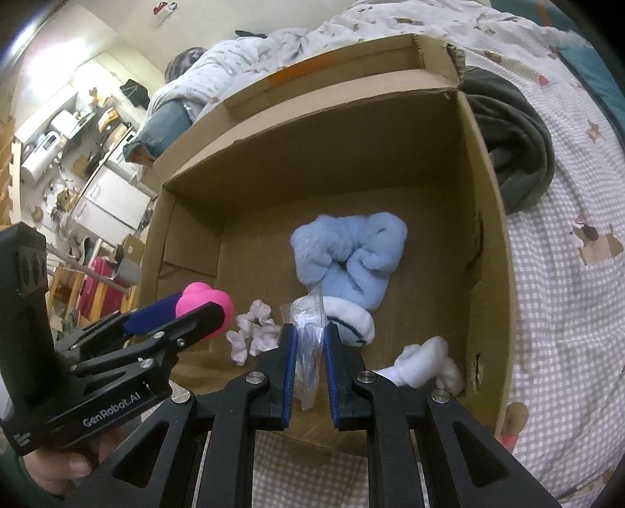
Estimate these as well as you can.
- open cardboard box (x, y): 492,250
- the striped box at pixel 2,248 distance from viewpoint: can't see any striped box
